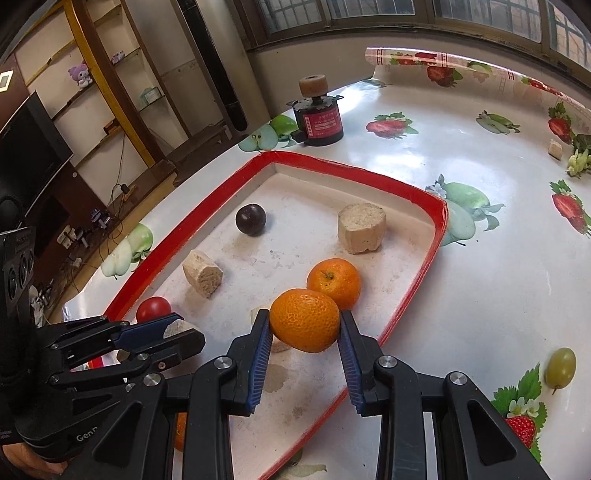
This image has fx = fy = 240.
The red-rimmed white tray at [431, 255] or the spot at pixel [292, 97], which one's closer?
the red-rimmed white tray at [431, 255]

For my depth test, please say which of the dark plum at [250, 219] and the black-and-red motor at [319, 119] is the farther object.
the black-and-red motor

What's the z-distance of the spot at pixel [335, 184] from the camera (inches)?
9.0 inches

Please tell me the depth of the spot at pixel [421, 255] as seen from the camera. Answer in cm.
16.4 centimeters

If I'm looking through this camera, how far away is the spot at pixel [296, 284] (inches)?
7.0 inches

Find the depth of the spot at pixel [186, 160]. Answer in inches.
50.2 inches

